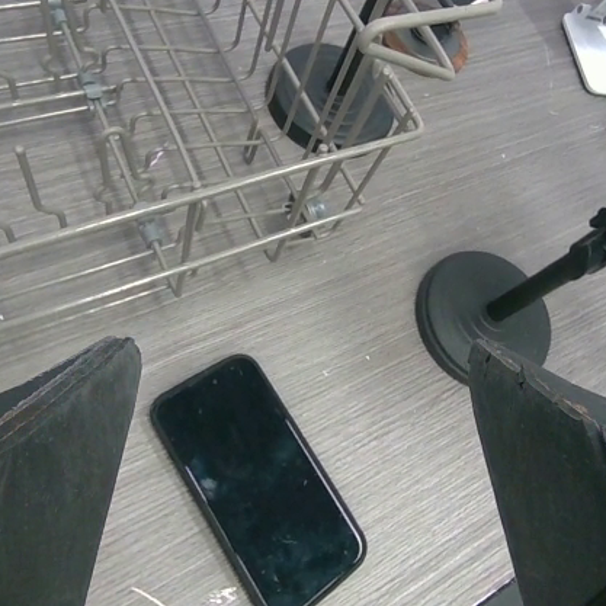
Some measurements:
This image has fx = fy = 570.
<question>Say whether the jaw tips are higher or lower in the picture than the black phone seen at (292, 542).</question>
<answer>Higher.</answer>
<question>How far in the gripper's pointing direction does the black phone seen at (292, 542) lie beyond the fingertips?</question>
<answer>0.013 meters.</answer>
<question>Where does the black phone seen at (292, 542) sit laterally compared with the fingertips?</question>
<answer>Left by 0.010 meters.</answer>
